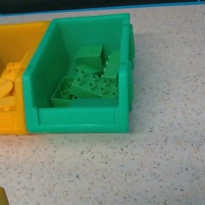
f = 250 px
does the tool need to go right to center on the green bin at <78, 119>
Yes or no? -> No.
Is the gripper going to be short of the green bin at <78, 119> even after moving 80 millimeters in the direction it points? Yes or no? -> Yes.
